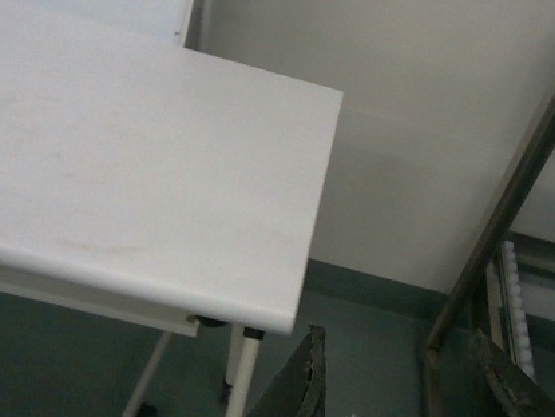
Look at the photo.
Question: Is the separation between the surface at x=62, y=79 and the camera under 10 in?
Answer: no

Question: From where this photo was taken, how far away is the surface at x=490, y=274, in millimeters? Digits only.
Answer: 1173

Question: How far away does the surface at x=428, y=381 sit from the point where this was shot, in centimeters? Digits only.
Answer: 123.1

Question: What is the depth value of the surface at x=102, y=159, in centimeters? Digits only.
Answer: 55.9

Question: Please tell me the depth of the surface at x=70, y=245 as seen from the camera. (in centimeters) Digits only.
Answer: 45.8

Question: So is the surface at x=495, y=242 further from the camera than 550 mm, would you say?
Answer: yes

